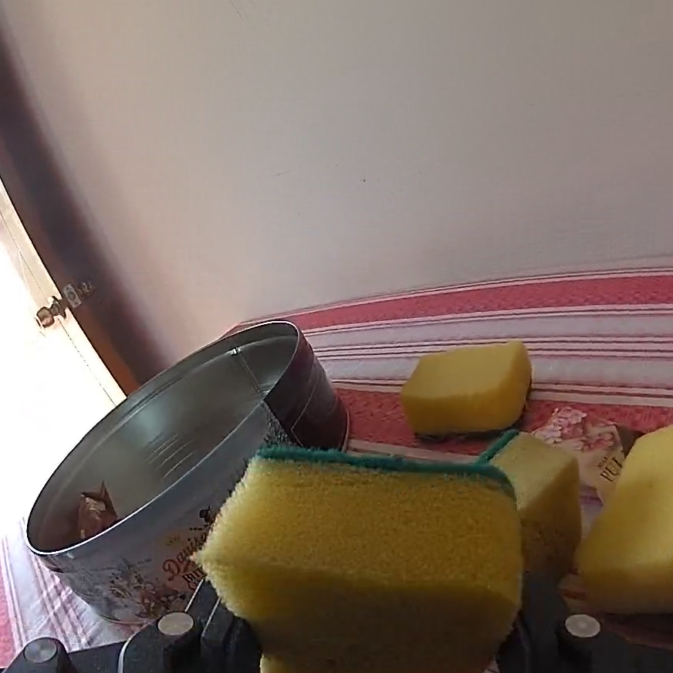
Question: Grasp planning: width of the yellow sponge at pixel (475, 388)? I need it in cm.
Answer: ~7.3 centimeters.

